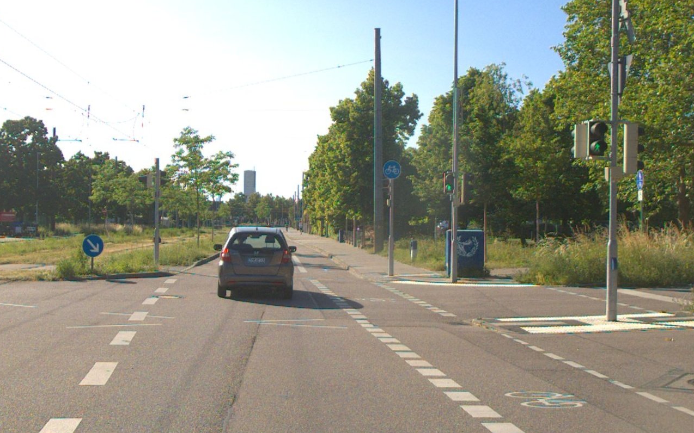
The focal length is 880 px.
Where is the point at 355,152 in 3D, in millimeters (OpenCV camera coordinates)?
(553, -3968, 56777)

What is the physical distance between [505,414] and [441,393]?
3.45 ft

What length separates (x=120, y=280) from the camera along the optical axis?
929 inches

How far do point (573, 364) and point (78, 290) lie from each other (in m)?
13.2

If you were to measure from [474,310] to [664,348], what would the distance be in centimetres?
605

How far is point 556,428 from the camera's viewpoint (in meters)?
6.92

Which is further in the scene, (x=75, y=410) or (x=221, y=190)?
(x=221, y=190)

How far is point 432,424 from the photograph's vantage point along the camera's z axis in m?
7.01

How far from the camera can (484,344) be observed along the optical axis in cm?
1209

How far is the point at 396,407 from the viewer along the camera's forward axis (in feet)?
25.2

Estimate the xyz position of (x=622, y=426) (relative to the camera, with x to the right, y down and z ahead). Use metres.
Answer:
(2.18, 1.58, 7.09)

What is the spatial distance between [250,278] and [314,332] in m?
5.18

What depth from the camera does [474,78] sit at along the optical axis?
64.2 m

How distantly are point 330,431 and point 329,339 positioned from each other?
18.9 ft

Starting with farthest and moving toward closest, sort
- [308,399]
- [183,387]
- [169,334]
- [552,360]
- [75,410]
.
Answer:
[169,334]
[552,360]
[183,387]
[308,399]
[75,410]

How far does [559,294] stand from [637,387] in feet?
39.5

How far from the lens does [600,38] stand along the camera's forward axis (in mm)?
41646

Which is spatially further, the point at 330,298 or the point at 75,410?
the point at 330,298

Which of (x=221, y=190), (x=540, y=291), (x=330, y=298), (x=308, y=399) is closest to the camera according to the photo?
(x=308, y=399)

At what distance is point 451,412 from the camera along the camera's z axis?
7598 mm

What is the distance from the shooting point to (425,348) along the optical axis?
11600 mm

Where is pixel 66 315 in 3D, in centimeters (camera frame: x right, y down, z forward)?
(-478, 162, 1472)

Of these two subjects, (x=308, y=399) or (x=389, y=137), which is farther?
(x=389, y=137)
